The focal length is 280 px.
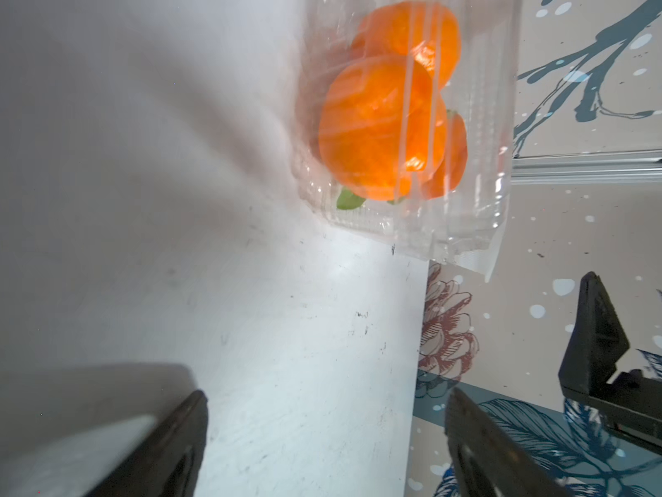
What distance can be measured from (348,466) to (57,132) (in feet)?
0.925

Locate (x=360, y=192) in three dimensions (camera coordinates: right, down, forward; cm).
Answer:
(1.4, -2.6, 13.8)

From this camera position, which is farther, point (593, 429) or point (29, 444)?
point (593, 429)

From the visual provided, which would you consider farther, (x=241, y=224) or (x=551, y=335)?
(x=551, y=335)

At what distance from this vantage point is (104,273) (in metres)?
0.070

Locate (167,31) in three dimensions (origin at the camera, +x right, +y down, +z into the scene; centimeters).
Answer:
(-4.7, -5.8, 7.8)

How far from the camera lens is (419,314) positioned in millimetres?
516

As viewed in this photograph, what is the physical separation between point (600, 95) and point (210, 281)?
0.602 meters

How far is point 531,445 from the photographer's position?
49.0cm

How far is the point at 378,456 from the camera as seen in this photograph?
33.4cm

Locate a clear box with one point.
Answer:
[466, 215]

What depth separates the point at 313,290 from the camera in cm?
16.6

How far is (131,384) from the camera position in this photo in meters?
0.078

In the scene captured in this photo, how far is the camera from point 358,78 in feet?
0.397

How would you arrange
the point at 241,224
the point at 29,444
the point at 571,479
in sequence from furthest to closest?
the point at 571,479
the point at 241,224
the point at 29,444

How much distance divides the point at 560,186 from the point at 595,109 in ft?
0.521

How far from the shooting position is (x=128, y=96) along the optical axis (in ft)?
0.232
